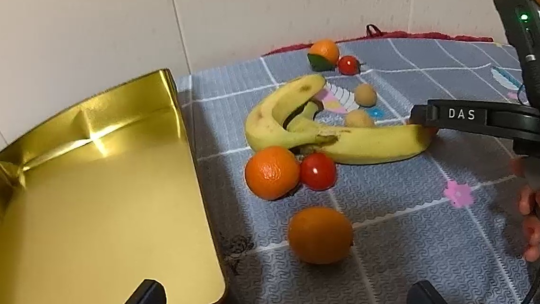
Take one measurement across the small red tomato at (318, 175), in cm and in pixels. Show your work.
Physical size: about 2.9 cm
Opposite edges: (318, 152), (318, 191)
Size in pixels = 191 - 152 = 39 px
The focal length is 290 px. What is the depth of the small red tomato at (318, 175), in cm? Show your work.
Depth = focal length * physical size / size in pixels = 290 * 2.9 / 39 = 21.6 cm
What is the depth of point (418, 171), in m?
0.232
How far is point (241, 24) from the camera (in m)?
0.380
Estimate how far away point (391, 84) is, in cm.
32.7
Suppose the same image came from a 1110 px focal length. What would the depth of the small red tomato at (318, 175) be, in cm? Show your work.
Depth = focal length * physical size / size in pixels = 1110 * 2.9 / 39 = 82.5 cm
